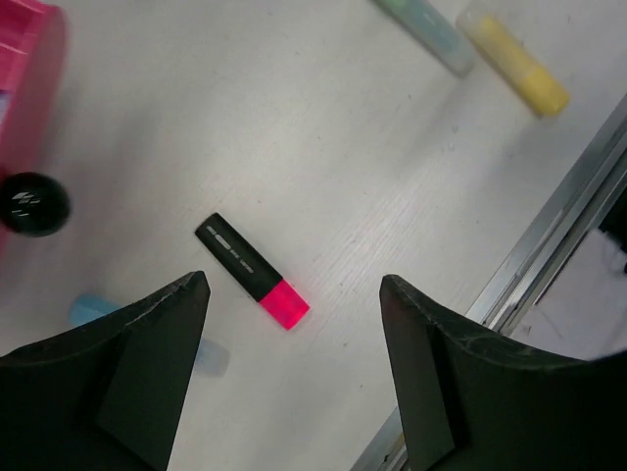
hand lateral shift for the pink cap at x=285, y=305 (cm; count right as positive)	-1.1
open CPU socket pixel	Open CPU socket not found
